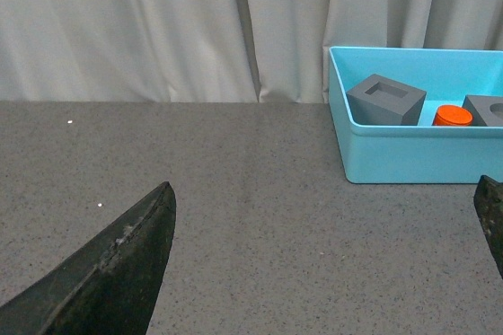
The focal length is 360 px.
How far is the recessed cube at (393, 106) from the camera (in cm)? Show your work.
Actual size ≈ 11.4 cm
Endpoints: (346, 92), (420, 114)
Size in the image = sqrt((420 - 346)^2 + (114 - 92)^2) = 77 px
Distance = focal length * actual size / size in the image = 360 * 11.4 / 77 = 53.3 cm
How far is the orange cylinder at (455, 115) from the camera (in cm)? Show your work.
Actual size ≈ 4.8 cm
Endpoints: (436, 115), (472, 116)
Size in the image = sqrt((472 - 436)^2 + (116 - 115)^2) = 36 px
Distance = focal length * actual size / size in the image = 360 * 4.8 / 36 = 48.0 cm
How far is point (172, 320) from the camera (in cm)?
32.8
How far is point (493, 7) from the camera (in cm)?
61.2
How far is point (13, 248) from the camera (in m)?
0.388
